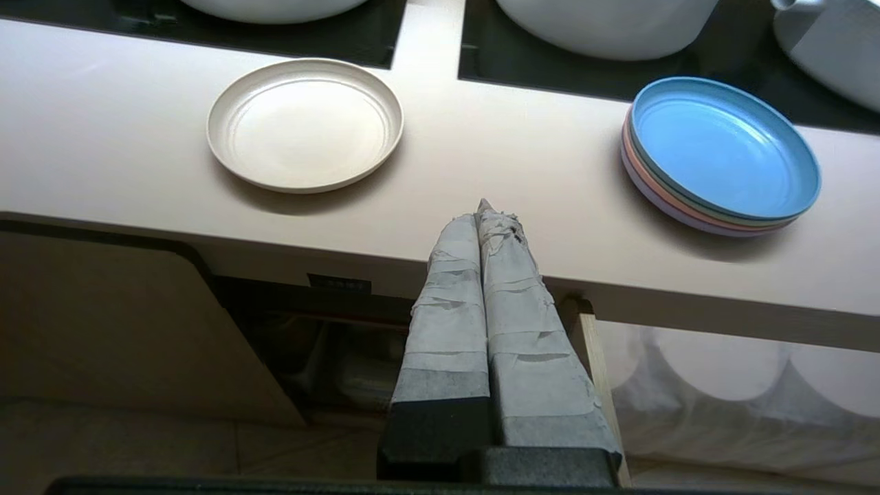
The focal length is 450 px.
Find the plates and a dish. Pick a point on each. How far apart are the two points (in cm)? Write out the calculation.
Plates: at (721, 155), depth ~ 49.1 cm
Dish: at (305, 124), depth ~ 47.8 cm
Offset in the image plane ~ 45.9 cm
Depth offset = 49.1 - 47.8 = 1.3 cm
Total distance = sqrt(offset in the image plane**2 + depth offset**2) = sqrt(45.9**2 + 1.3**2) = 45.9 cm
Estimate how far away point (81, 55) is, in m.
0.493
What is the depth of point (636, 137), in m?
0.449
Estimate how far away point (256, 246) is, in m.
0.410
